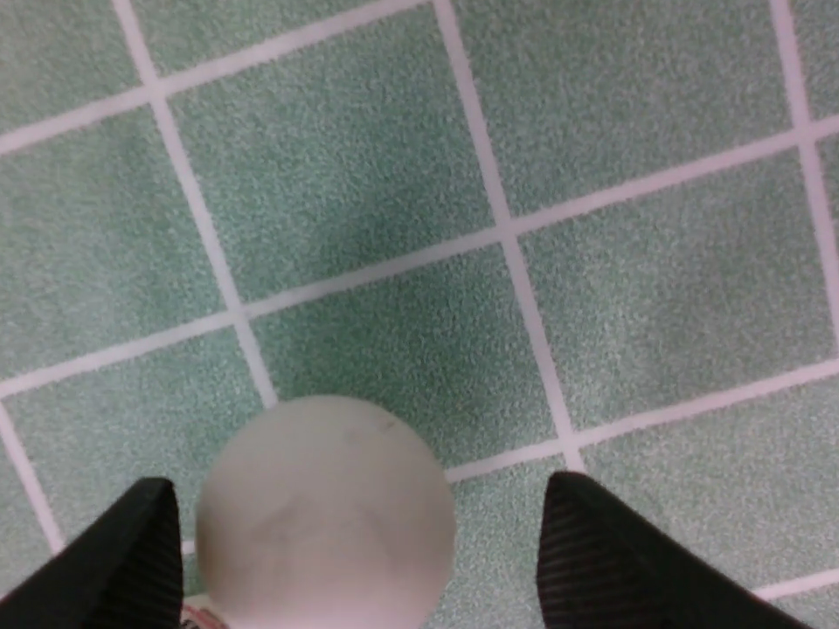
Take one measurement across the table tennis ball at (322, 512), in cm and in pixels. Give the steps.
Physical span ≈ 3.7 cm
Edges: (197, 512), (454, 512)
Apparent span = 454 − 197 = 257 px
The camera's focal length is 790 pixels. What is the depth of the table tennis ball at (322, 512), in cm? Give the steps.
Distance from the camera = focal length × physical span ÷ apparent span = 790 × 3.7 ÷ 257 = 11.4 cm
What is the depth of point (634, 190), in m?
0.128
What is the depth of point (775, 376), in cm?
13.4
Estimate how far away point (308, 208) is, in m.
0.132
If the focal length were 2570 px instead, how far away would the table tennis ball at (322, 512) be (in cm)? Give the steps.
Distance from the camera = focal length × physical span ÷ apparent span = 2570 × 3.7 ÷ 257 = 37.0 cm
